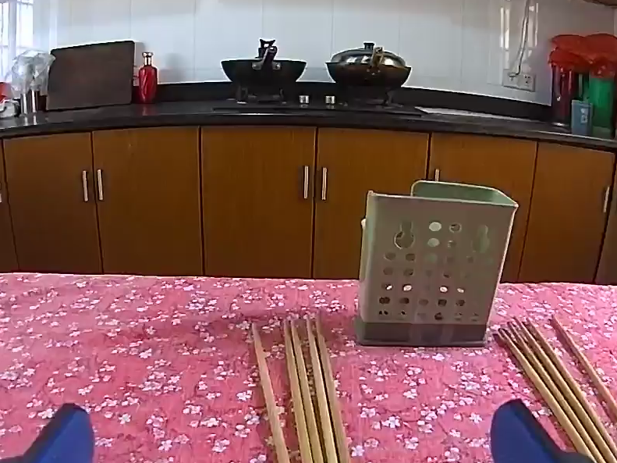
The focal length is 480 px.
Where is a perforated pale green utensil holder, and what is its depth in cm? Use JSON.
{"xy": [434, 247], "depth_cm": 39.7}
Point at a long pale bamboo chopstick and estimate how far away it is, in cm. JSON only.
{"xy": [569, 342], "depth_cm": 43.5}
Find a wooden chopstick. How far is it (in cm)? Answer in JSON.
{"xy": [326, 363], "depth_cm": 39.6}
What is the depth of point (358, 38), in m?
1.877
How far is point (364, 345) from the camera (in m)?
0.436
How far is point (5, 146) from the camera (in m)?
1.458
